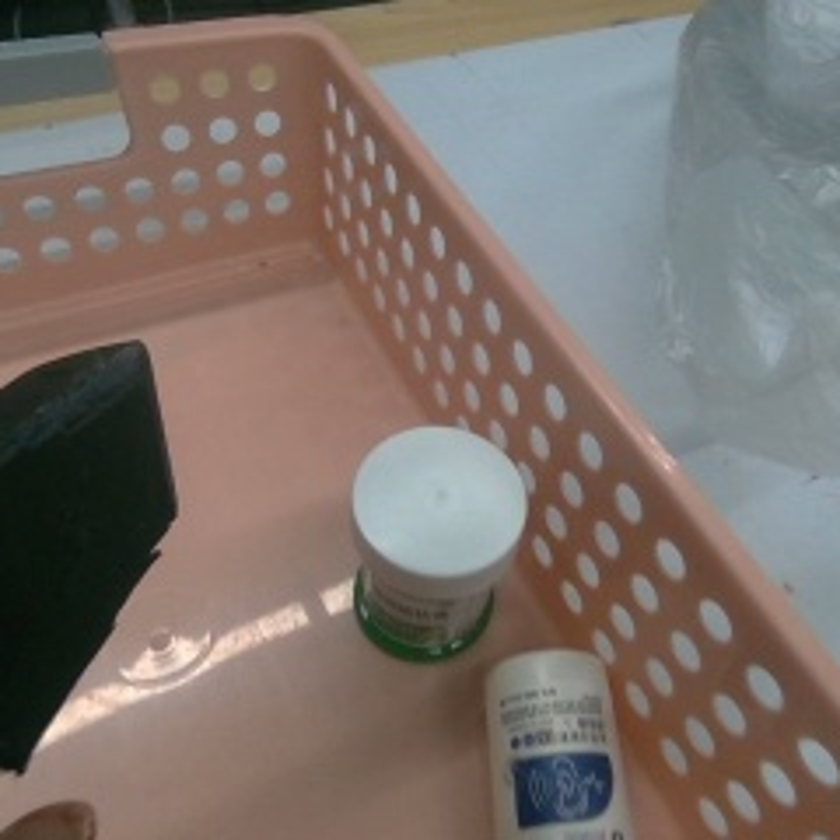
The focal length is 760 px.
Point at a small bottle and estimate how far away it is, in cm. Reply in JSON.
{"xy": [554, 754], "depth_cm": 16.6}
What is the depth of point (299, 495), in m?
0.230
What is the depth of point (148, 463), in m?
0.080
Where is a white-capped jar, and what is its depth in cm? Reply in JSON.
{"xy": [439, 540], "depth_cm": 16.6}
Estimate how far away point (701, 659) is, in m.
0.157
